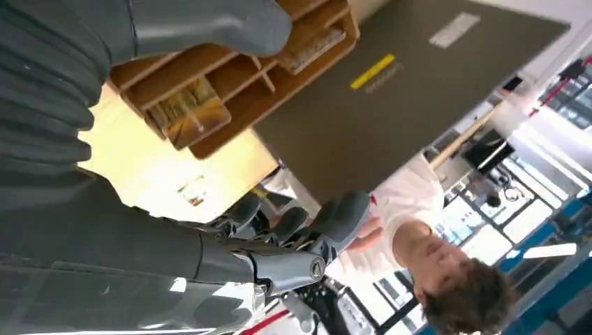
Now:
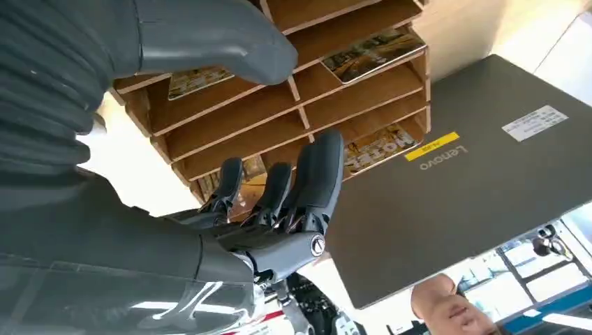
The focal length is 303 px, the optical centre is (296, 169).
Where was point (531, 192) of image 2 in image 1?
[463, 82]
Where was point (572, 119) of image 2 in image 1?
[484, 20]
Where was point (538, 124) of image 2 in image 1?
[458, 30]
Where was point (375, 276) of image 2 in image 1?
[345, 188]
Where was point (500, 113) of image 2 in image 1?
[424, 27]
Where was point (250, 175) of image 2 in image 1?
[201, 101]
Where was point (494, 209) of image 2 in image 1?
[435, 104]
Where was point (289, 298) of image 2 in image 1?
[287, 292]
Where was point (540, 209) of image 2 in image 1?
[472, 93]
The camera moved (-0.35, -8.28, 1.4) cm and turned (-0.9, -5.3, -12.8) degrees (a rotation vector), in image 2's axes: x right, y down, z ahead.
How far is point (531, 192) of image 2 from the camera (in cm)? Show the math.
Same point in image 1: (463, 82)
Lens distortion: small
Without the rotation = (463, 82) rotated by (0.9, 5.3, 12.8) degrees = (519, 116)
Parallax in y = 116 - 192 = -76 px
Pixels from centre = 116 - 169 = -53 px
Depth = (focal length * move down - pixels from centre * move ahead) / parallax = (303 * (-8.28) - (-53) * 1.4) / (-76) = (-2508.84 - (-74.2)) / (-76) = -2434.64 / (-76) = 32.0 cm
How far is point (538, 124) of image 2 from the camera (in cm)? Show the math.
Same point in image 1: (458, 30)
Lens distortion: small
Without the rotation = (458, 30) rotated by (0.9, 5.3, 12.8) degrees = (527, 61)
Parallax in y = 61 - 124 = -63 px
Pixels from centre = 61 - 169 = -108 px
Depth = (focal length * move down - pixels from centre * move ahead) / parallax = (303 * (-8.28) - (-108) * 1.4) / (-63) = (-2508.84 - (-151.2)) / (-63) = -2357.64 / (-63) = 37.4 cm
